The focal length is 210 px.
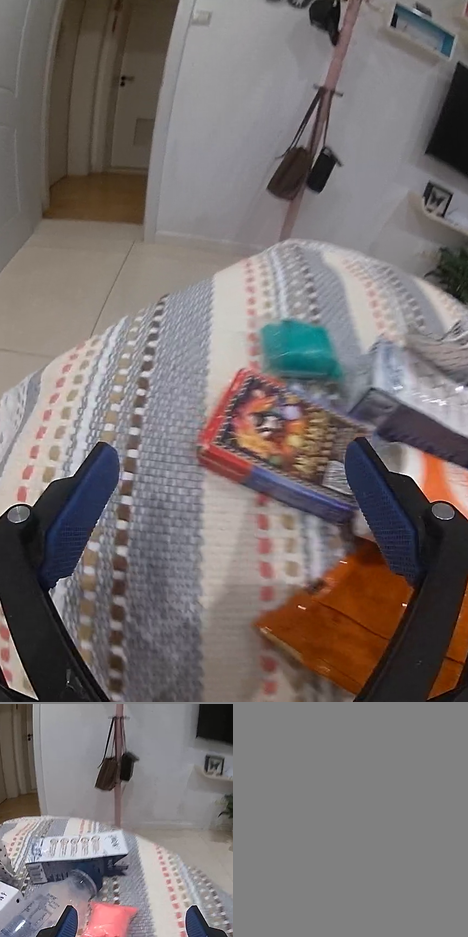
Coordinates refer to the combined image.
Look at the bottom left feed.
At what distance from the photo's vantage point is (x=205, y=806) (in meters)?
1.823

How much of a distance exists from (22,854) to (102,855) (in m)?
0.147

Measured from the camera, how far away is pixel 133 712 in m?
1.493

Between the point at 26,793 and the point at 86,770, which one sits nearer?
the point at 86,770

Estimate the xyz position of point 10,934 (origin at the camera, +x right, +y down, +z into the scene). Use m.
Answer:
(-0.092, 0.090, 0.136)

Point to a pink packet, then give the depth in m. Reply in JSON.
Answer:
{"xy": [108, 927], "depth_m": 0.168}

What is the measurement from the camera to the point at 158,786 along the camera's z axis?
175.6 centimetres

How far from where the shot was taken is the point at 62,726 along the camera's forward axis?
5.004 ft

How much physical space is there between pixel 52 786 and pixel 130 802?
27.71 inches

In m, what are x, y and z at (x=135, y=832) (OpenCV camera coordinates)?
(0.170, 0.106, 1.853)

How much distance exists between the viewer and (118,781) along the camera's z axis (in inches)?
57.43

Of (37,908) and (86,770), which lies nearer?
(37,908)

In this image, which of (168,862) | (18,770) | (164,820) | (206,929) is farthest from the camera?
(18,770)

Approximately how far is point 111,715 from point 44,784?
0.806 m

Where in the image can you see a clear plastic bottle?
[46, 910]

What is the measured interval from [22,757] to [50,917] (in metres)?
3.353

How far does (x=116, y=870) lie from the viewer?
0.825 feet

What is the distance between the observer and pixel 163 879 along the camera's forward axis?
0.822ft

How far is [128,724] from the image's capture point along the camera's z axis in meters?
1.538
